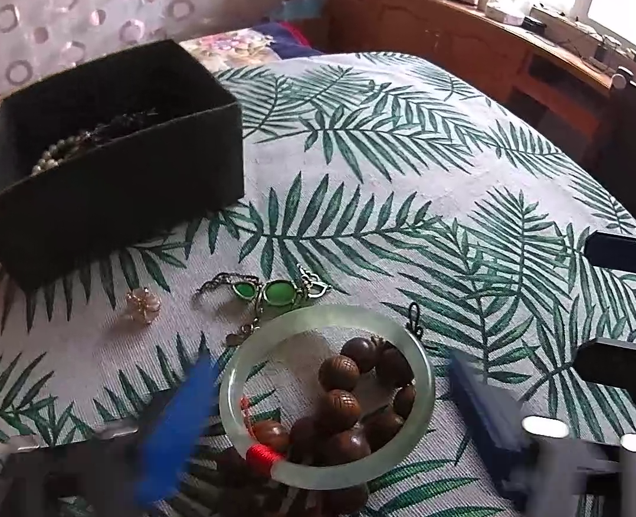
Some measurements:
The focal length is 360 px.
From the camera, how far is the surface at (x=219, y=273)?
It's 15.4 cm away.

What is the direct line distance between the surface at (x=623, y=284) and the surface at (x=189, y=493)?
My estimate is 26.6 cm.

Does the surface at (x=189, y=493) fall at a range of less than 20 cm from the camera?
yes

